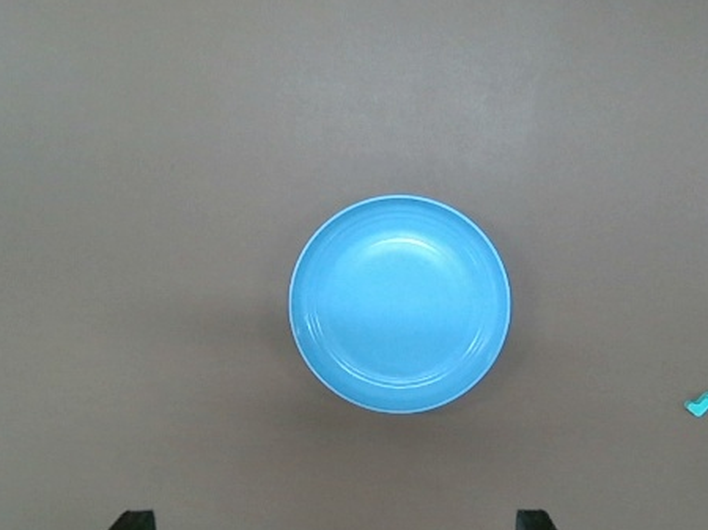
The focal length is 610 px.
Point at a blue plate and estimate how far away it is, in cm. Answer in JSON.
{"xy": [400, 293], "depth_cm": 56.0}
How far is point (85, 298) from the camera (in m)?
0.582
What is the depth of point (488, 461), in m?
0.587
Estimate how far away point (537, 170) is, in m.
0.542
